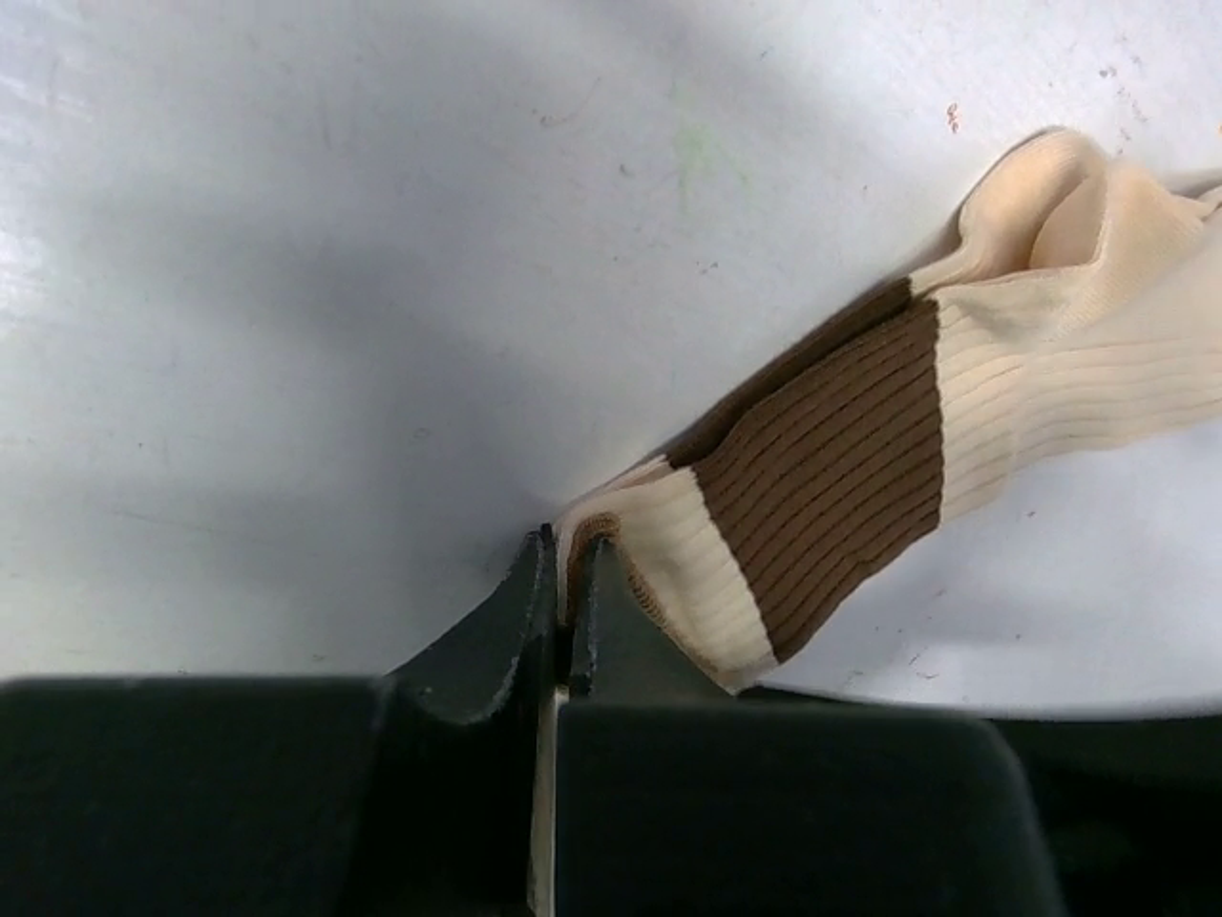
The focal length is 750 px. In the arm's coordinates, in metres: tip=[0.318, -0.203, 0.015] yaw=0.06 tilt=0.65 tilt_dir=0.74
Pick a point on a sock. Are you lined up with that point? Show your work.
Sock: pixel (1066, 329)
Spot straight below the gripper: (564, 537)
Error right in the image ≈ 0.126 m
Error up in the image ≈ 0.031 m
Image right, in the arm's axes = (cos(yaw), sin(yaw)) = (cos(0.06), sin(0.06)) = (0.998, 0.060)
Image up, in the arm's axes = (-sin(yaw), cos(yaw)) = (-0.060, 0.998)
Move = error right · image right + error up · image up = 0.126 · (0.998, 0.060) + 0.031 · (-0.060, 0.998) = (0.124, 0.038) m
New position = tip + move = (0.318, -0.203) + (0.124, 0.038) = (0.442, -0.165) m
Distance to move = √(0.124² + 0.038²) = 0.130 m
Lined up (within 0.02 m)? 0.130 ≥ 0.02, so no
